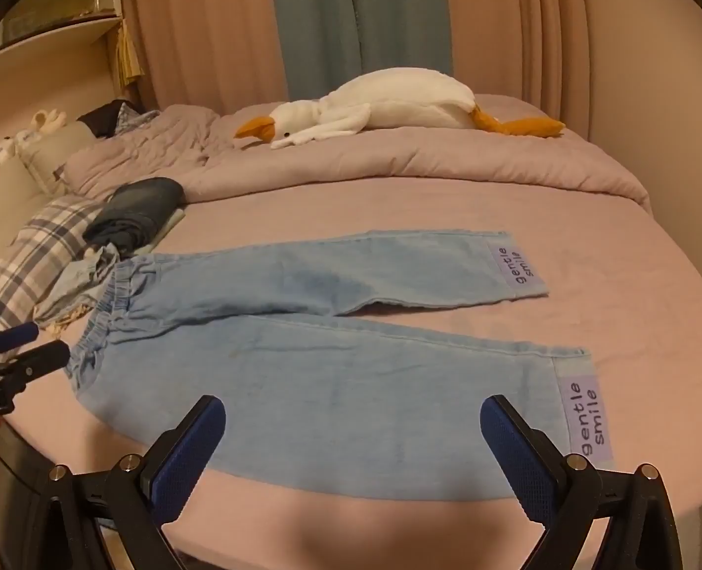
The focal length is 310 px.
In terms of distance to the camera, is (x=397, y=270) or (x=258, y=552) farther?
(x=397, y=270)

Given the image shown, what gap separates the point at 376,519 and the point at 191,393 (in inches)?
8.66

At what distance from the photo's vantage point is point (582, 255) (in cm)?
36.9

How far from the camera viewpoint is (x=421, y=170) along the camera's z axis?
592 mm

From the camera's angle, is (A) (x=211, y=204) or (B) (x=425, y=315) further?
(A) (x=211, y=204)

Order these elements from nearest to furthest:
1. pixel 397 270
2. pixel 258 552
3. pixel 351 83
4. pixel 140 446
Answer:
pixel 258 552 → pixel 140 446 → pixel 397 270 → pixel 351 83

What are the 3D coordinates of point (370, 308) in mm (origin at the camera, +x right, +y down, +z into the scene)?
(21, 26, 334)

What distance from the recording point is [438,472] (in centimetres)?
19.5

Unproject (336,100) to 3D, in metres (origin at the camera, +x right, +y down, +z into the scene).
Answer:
(-0.043, -0.536, 0.770)

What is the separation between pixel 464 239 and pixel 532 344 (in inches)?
7.39

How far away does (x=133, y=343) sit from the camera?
0.340m

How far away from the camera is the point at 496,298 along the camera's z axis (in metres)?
0.317

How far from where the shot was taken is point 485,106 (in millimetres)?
854

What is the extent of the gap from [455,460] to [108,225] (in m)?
0.732

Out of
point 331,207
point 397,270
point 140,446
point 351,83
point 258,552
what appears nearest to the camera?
point 258,552

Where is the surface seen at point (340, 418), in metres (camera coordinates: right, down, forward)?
(-0.009, 0.113, 0.242)

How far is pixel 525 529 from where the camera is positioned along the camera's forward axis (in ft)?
0.470

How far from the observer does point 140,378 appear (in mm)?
294

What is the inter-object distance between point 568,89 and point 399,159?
3.911 feet

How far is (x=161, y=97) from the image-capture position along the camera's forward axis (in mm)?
1136

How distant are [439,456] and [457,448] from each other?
0.61 inches

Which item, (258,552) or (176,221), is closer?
(258,552)

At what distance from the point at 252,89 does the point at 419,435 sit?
150.6 centimetres
